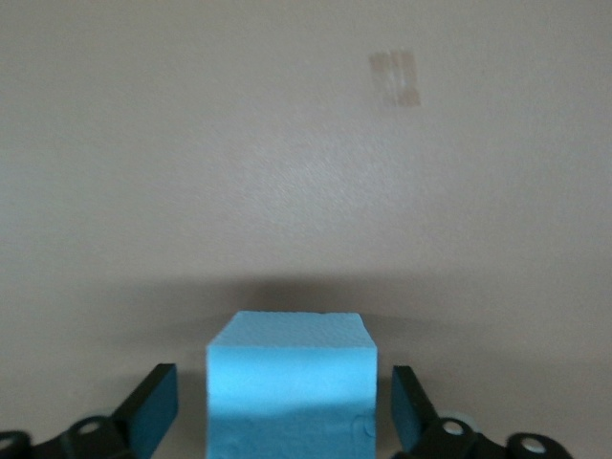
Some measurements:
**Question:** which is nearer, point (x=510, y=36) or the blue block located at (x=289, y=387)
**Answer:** blue block located at (x=289, y=387)

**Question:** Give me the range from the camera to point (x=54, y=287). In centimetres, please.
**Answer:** 16.5

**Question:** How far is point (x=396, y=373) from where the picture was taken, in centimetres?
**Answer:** 14.2

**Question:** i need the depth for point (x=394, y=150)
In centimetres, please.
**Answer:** 16.5

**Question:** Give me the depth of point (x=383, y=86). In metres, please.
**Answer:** 0.165

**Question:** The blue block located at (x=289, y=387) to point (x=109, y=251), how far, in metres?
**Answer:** 0.104

